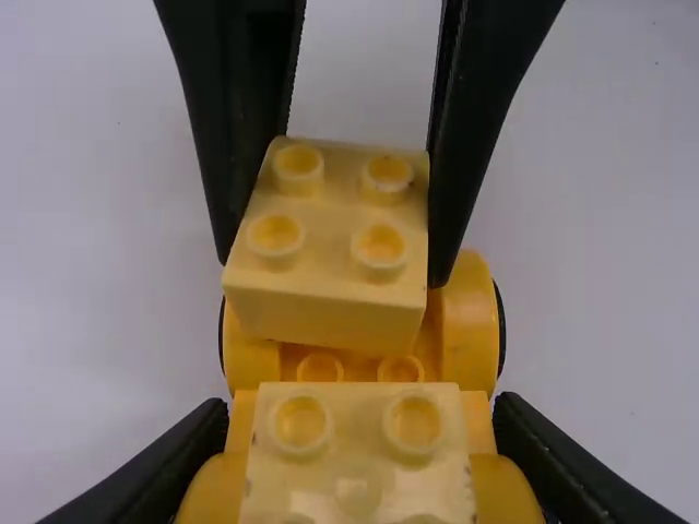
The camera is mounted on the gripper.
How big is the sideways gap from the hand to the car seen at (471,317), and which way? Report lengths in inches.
right by 0.8 inches
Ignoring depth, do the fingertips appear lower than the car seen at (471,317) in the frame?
yes
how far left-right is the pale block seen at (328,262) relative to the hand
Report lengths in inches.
left by 0.2 inches
